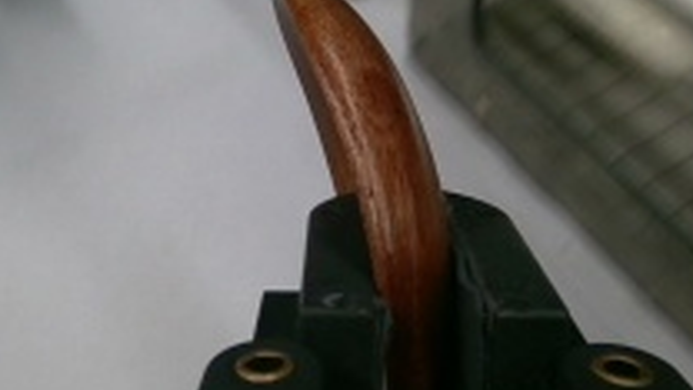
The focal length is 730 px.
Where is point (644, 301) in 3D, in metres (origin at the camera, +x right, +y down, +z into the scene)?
(0.071, 0.025, 0.174)

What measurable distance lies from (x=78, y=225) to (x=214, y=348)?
0.056 metres

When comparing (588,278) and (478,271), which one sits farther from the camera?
(588,278)

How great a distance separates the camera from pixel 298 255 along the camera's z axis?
0.617 ft

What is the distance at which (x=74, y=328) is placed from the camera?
180mm

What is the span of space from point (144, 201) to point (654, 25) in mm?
135

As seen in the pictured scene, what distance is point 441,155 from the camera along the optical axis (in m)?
0.202

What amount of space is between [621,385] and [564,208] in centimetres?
12.6

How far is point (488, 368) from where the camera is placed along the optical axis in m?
0.070

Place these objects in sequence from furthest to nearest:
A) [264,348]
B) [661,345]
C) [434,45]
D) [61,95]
[61,95] > [434,45] > [661,345] > [264,348]

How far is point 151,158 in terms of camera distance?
0.209m

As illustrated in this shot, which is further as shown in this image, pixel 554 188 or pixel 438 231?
pixel 554 188

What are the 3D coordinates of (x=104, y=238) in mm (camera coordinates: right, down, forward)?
(-65, 12, 195)

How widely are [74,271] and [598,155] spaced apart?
0.134 meters

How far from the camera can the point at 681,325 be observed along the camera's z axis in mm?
166

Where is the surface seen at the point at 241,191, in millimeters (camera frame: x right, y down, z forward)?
(-29, -1, 200)

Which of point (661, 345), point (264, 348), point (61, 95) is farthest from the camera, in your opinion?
point (61, 95)

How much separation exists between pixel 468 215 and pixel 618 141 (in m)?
0.124

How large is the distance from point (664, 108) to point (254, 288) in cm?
12.4

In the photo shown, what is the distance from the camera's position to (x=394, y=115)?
8.7 centimetres

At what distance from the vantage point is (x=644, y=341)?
168 mm

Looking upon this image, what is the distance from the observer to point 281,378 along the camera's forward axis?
64 mm

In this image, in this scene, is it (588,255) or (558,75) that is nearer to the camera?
(588,255)
